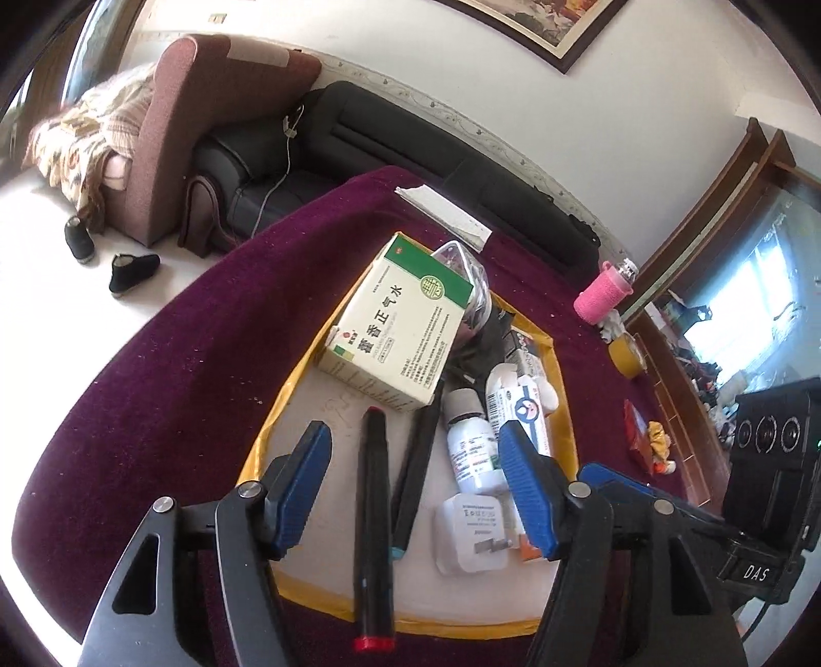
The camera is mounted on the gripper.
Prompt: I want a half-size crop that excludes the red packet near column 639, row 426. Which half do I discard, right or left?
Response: right

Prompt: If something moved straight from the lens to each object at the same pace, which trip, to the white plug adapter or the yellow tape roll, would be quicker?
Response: the white plug adapter

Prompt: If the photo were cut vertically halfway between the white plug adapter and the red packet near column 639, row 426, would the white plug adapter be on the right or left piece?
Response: left

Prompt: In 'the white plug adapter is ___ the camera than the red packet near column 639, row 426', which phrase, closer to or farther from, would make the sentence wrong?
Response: farther from

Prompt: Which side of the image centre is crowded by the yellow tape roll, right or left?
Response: right

